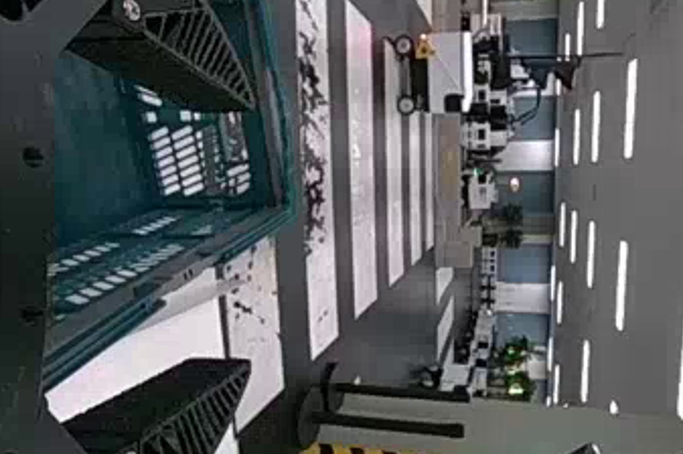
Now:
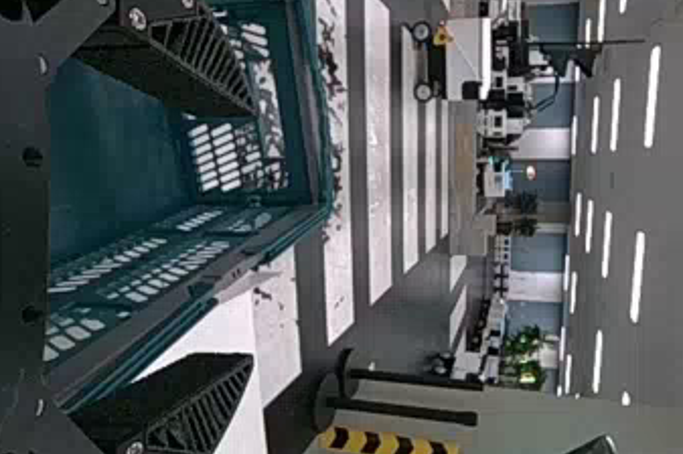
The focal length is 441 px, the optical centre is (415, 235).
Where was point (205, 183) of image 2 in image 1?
[167, 187]
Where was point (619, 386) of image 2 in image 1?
[607, 394]
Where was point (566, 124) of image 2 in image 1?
[548, 137]
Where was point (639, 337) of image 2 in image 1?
[625, 346]
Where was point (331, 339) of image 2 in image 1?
[315, 353]
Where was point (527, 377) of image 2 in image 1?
[516, 389]
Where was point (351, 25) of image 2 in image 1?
[332, 39]
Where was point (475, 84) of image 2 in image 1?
[457, 96]
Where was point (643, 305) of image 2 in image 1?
[628, 313]
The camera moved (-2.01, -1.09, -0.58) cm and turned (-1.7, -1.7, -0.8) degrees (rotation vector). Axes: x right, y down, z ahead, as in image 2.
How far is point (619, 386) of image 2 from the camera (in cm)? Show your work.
Same point in image 1: (607, 394)
Lens distortion: small
With the camera's turn undone = (607, 394) rotated by (1.7, 1.7, 0.8) degrees = (619, 384)
Parallax in y = 384 - 386 = -2 px, too small to triangulate
Depth ≈ 664.2 cm
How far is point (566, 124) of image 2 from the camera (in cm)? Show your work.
Same point in image 1: (548, 137)
Lens distortion: small
With the camera's turn undone = (548, 137) rotated by (1.7, 1.7, 0.8) degrees = (565, 124)
Parallax in x = 565 - 566 = -1 px, too small to triangulate
Depth ≈ 1278.1 cm
